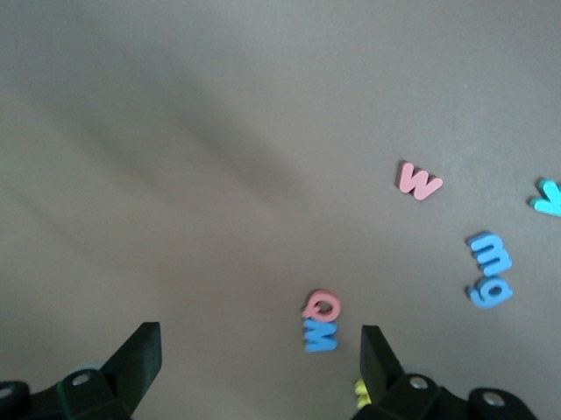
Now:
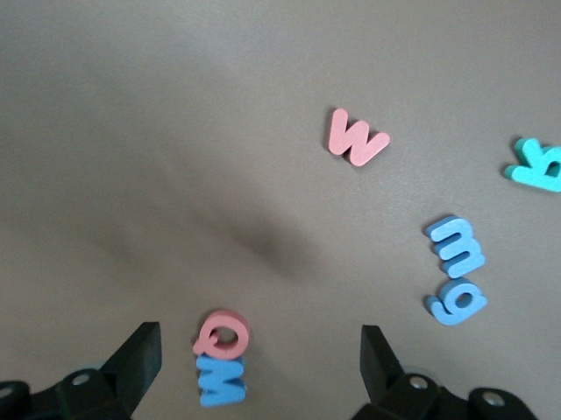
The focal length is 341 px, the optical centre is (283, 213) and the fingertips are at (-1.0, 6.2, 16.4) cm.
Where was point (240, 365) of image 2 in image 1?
[334, 326]
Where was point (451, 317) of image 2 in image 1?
[485, 303]
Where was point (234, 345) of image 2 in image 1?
[330, 313]
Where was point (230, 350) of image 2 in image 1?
[327, 316]
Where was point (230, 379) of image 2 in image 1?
[327, 335]
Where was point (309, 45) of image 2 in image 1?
[387, 119]
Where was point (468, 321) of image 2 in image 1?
[498, 307]
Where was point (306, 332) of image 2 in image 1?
[380, 307]
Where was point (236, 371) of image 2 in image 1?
[331, 330]
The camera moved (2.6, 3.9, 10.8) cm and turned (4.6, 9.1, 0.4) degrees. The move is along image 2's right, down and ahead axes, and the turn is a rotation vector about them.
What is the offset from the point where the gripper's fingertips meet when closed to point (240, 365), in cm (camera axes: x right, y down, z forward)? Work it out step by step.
Same point in image 1: (334, 326)
Lens distortion: small
Without the rotation = (334, 326) rotated by (-4.6, -9.1, -0.4) degrees = (281, 356)
Disparity in x = 281 - 240 = 41 px
Pixels from centre = 281 - 283 = -2 px
Depth = (focal length * move right - pixels from centre * move ahead) / disparity = (341 * 2.6 - (-2) * 10.8) / 41 = (886.6 - (-21.6)) / 41 = 908.2 / 41 = 22.2 cm
Right of the camera = (x - centre x) * depth / focal length = (240 - 283) * 22.2 / 341 = -2.8 cm
Down from the camera = (y - centre y) * depth / focal length = (365 - 213) * 22.2 / 341 = 9.9 cm
From the fingertips = (right, down, depth) - fingertips = (-2.8, 9.9, 22.2) - (-1.0, 6.2, 16.4) = (-1.8, 3.7, 5.8) cm
Is that point where the fingertips would close? no
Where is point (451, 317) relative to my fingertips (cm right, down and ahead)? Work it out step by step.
Same point in image 1: (485, 303)
Lens distortion: small
Without the rotation = (485, 303) rotated by (-4.6, -9.1, -0.4) degrees = (422, 324)
Disparity in x = 422 - 451 = -29 px
Pixels from centre = 422 - 283 = 139 px
Depth = (focal length * move right - pixels from centre * move ahead) / disparity = (341 * 2.6 - 139 * 10.8) / (-29) = (886.6 - 1501.2) / (-29) = -614.6 / (-29) = 21.2 cm
Right of the camera = (x - centre x) * depth / focal length = (451 - 283) * 21.2 / 341 = 10.4 cm
Down from the camera = (y - centre y) * depth / focal length = (317 - 213) * 21.2 / 341 = 6.5 cm
From the fingertips = (right, down, depth) - fingertips = (10.4, 6.5, 21.2) - (-1.0, 6.2, 16.4) = (11.4, 0.3, 4.8) cm
Is that point where the fingertips would close? no
